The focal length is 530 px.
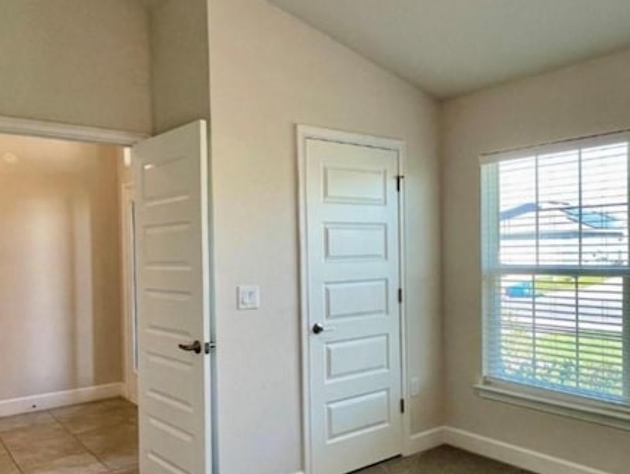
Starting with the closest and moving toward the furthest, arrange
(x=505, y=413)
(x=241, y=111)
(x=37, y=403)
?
1. (x=241, y=111)
2. (x=505, y=413)
3. (x=37, y=403)

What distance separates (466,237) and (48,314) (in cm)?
377

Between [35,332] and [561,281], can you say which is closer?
[561,281]

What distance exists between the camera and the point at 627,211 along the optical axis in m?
2.88

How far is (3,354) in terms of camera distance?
4685 millimetres

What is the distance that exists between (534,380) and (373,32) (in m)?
2.32

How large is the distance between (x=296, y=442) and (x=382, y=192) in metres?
1.61

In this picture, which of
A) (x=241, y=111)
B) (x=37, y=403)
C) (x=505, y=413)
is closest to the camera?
(x=241, y=111)

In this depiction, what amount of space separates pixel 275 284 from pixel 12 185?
3129 millimetres

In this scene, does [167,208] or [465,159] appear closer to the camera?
[167,208]

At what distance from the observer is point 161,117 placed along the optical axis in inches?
123

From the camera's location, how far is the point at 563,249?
10.4 feet

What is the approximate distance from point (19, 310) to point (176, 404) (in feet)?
8.96

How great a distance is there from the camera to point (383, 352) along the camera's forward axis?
3.46 metres

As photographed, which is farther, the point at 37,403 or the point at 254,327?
the point at 37,403

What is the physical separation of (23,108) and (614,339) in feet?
11.2

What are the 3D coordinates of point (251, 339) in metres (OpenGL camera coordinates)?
(-0.34, -0.55, -2.87)

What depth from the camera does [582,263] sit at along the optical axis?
10.1 feet

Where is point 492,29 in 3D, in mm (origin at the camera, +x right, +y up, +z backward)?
(949, 1104, -2858)

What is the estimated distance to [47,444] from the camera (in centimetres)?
397

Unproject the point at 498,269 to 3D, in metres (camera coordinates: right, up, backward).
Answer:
(1.21, -0.21, -3.50)

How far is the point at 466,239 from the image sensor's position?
3665mm

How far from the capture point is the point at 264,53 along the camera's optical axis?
2.95m
